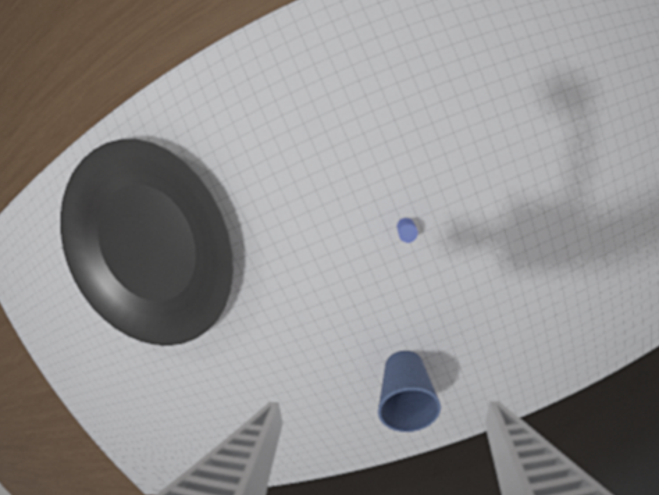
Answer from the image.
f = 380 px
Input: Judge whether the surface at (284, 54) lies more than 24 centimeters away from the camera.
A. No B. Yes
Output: B. Yes
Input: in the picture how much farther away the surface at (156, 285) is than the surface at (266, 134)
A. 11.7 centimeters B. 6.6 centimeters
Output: B. 6.6 centimeters
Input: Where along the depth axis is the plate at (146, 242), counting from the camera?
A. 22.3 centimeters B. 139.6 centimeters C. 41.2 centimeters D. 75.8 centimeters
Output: C. 41.2 centimeters
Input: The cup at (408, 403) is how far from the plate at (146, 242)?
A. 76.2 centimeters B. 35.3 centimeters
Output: B. 35.3 centimeters
